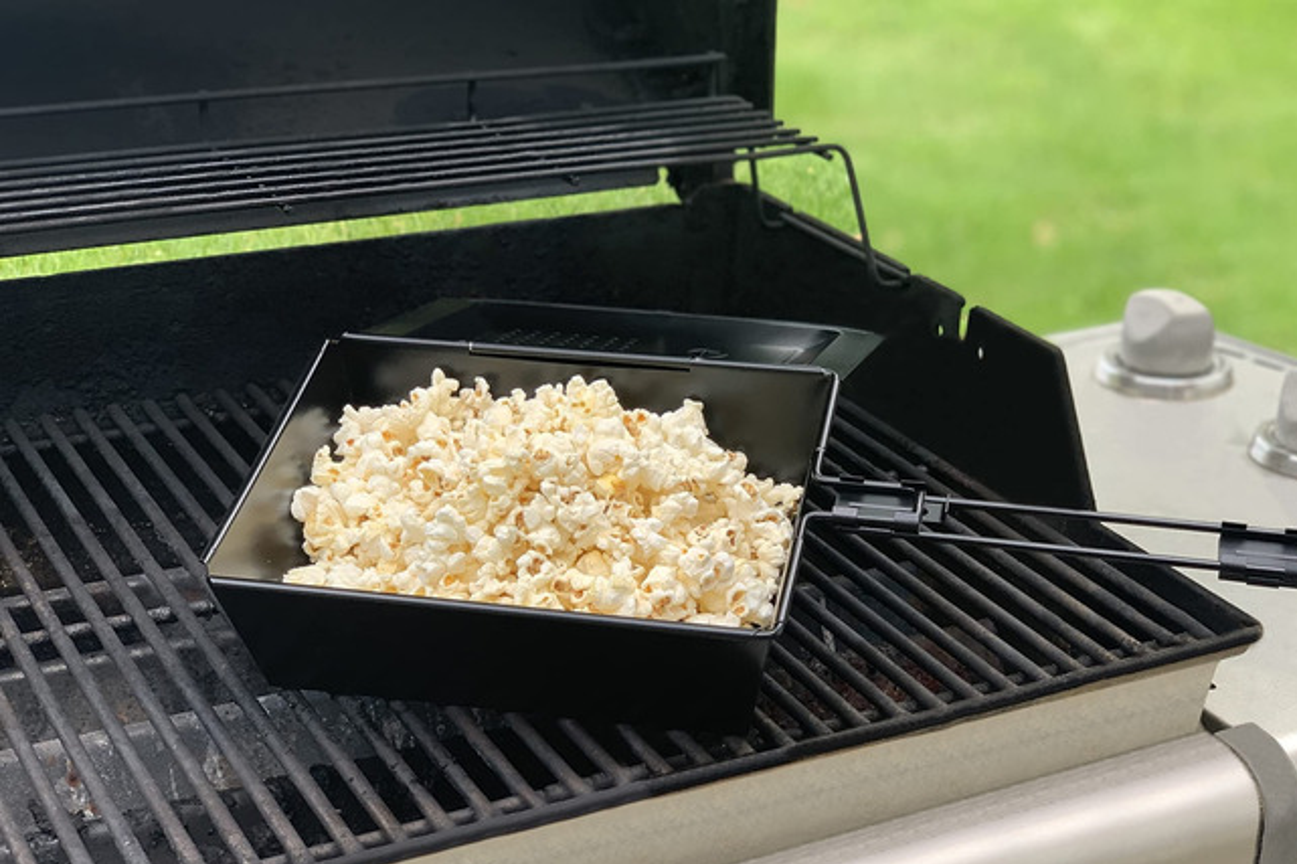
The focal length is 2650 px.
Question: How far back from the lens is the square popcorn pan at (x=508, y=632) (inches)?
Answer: The square popcorn pan at (x=508, y=632) appears at a camera distance of 37.8 in.

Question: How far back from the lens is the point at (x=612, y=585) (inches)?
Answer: The point at (x=612, y=585) appears at a camera distance of 38.5 in.

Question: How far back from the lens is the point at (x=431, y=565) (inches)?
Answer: The point at (x=431, y=565) appears at a camera distance of 39.2 in.

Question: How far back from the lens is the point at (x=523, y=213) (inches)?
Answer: The point at (x=523, y=213) appears at a camera distance of 52.6 in.

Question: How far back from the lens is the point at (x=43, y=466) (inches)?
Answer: The point at (x=43, y=466) appears at a camera distance of 45.8 in.

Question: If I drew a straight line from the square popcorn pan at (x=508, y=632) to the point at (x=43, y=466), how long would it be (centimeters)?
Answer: The distance from the square popcorn pan at (x=508, y=632) to the point at (x=43, y=466) is 30.8 cm.

